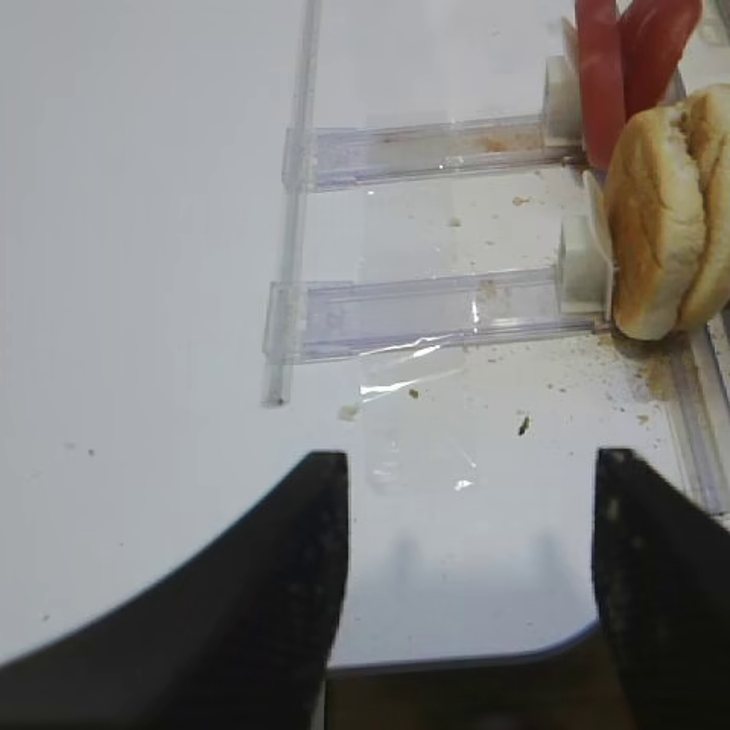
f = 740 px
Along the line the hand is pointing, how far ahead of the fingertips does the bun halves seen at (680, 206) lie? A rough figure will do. 6 inches
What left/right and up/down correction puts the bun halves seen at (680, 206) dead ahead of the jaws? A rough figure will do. 3 inches right, 1 inch up
